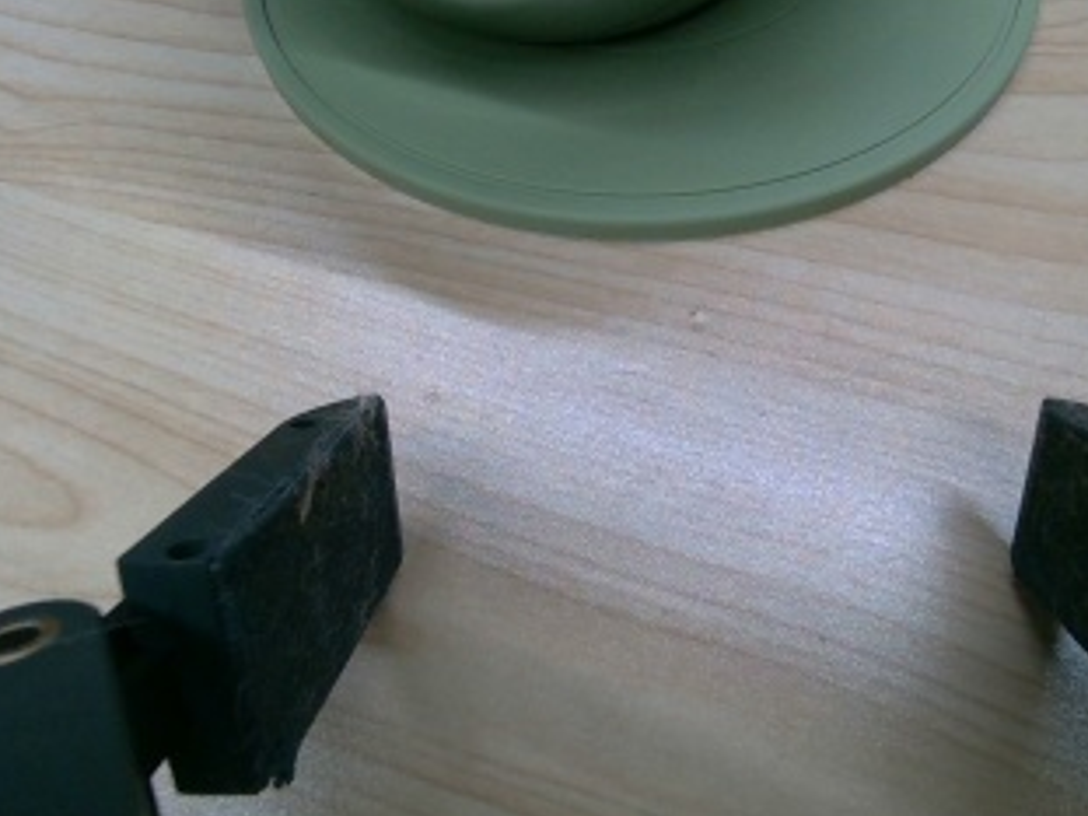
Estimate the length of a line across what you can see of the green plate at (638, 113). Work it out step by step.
Physical size ≈ 12.2 cm
Opposite edges: (299, 117), (981, 117)
Size in pixels = 981 − 299 = 682 px
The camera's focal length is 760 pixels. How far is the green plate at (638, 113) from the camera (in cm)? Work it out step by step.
Distance = focal length × physical size ÷ size in pixels = 760 × 12.2 ÷ 682 = 13.6 cm
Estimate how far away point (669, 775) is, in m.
0.090
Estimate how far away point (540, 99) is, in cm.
13.4
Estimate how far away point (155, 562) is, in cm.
5.8
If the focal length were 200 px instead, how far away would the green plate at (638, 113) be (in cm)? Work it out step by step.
Distance = focal length × physical size ÷ size in pixels = 200 × 12.2 ÷ 682 = 3.6 cm
